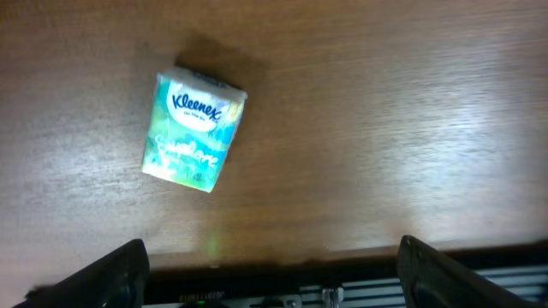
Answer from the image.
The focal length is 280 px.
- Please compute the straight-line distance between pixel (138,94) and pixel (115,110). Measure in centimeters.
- About 2.3 centimeters
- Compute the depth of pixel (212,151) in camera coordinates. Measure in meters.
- About 0.175 meters
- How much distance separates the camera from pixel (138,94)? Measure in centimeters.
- About 19.1 centimeters
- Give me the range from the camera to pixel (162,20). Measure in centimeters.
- About 16.7 centimeters
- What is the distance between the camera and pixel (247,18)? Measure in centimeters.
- About 16.8 centimeters
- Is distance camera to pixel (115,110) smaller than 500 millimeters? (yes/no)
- Yes
